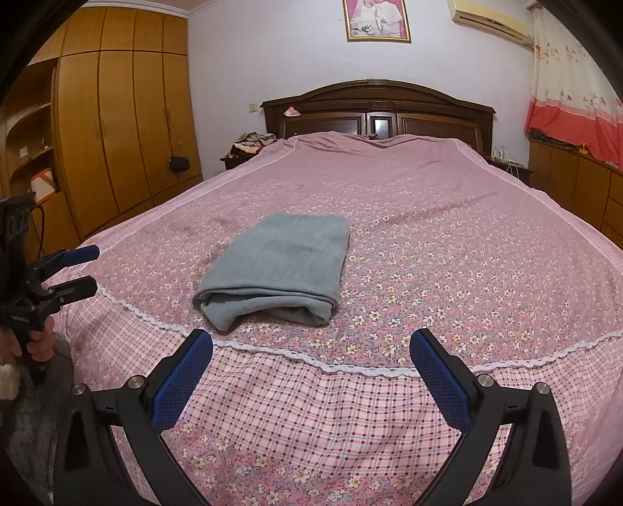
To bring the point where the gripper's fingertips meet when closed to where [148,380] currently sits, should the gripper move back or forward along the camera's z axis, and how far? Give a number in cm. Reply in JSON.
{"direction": "back", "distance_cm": 6.5}

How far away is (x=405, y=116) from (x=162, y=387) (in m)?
2.44

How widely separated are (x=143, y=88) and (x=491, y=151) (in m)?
3.41

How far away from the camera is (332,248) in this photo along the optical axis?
1.041ft

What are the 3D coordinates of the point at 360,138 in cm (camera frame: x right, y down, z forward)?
(39.0, -94.3, 166.7)

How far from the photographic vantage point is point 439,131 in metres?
1.81

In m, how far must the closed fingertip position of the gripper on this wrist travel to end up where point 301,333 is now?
0.11

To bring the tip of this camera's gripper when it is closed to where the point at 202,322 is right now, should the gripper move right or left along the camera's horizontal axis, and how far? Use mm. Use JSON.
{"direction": "left", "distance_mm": 115}

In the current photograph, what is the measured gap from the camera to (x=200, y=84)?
1932 millimetres

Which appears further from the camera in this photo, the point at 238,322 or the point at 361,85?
the point at 361,85

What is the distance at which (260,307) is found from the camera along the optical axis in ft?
0.77

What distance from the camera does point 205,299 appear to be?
23.9cm

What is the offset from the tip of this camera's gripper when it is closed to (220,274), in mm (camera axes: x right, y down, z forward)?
(-99, -21, 122)

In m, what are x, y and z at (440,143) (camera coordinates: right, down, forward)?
(1.062, -0.958, 1.580)

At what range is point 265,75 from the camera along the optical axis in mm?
1876

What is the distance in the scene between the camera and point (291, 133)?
6.837 feet

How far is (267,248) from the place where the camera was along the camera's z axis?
0.977 feet

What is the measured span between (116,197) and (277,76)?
6.122ft

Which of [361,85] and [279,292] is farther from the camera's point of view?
[361,85]

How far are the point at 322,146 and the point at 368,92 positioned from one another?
883mm

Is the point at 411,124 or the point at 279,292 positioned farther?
the point at 411,124

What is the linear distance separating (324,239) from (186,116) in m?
2.58

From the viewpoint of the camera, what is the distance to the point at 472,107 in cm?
164.4

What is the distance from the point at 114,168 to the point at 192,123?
113.1 cm

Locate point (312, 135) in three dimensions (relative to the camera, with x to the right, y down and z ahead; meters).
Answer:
(0.015, -1.022, 1.783)
